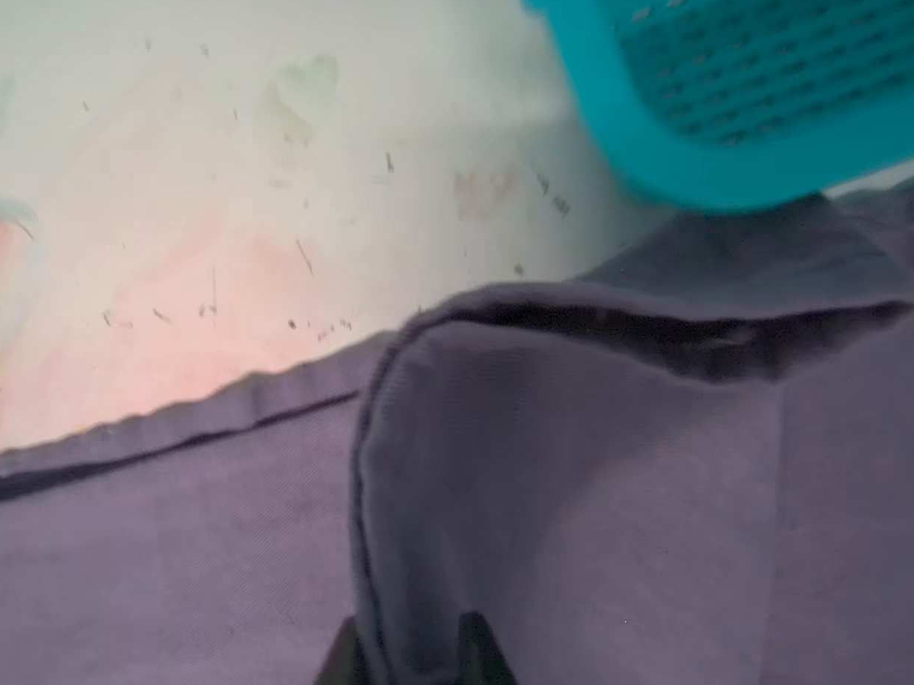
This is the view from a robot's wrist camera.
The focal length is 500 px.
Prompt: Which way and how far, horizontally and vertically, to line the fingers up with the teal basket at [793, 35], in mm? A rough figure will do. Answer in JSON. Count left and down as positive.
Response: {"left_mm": -166, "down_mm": -104}

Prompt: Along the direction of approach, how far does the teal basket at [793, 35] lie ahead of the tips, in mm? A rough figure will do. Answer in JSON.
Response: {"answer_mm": 185}

